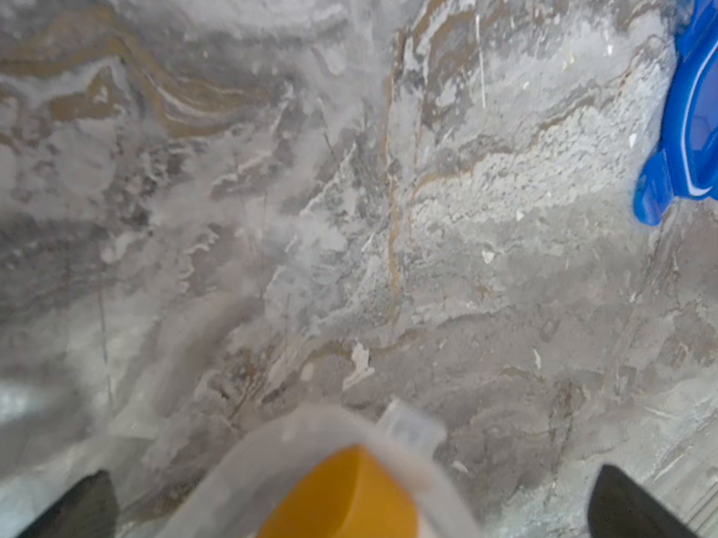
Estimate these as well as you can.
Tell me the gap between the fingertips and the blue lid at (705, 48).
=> Around 22.5 centimeters.
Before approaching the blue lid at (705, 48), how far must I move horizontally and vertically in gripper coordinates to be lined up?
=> Right 15.4 centimeters, up 5.4 centimeters.
